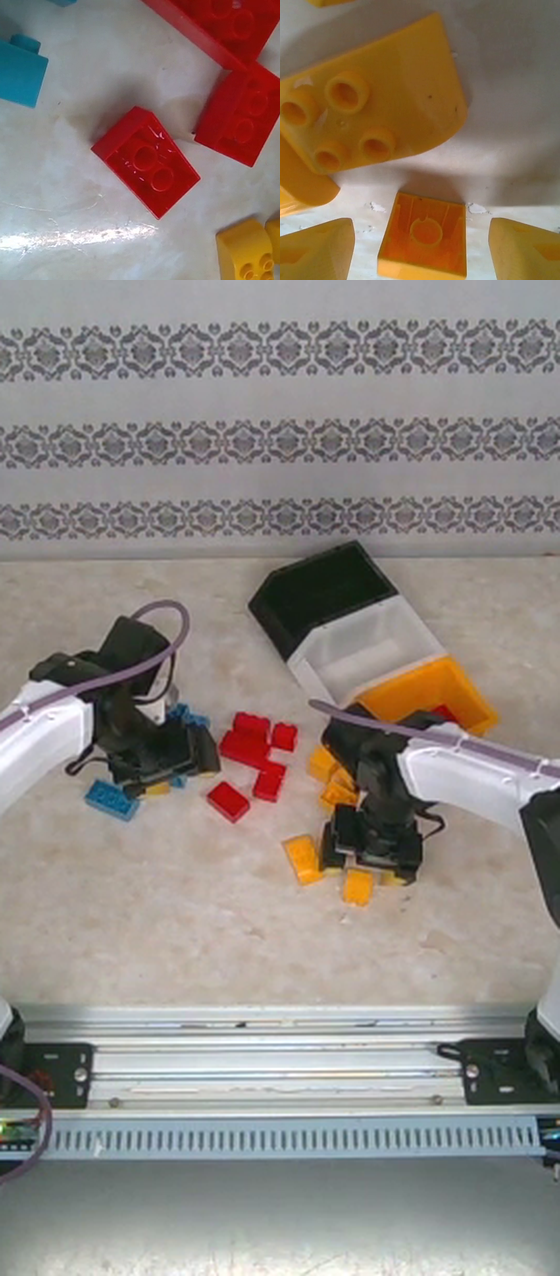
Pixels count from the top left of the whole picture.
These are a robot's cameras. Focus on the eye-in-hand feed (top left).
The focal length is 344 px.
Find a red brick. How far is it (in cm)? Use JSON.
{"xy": [146, 161], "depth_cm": 16.7}
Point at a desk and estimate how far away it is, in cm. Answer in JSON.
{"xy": [13, 233], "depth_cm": 17.6}
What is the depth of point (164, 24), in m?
0.168
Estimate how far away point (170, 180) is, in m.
0.175
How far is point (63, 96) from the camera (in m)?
0.161
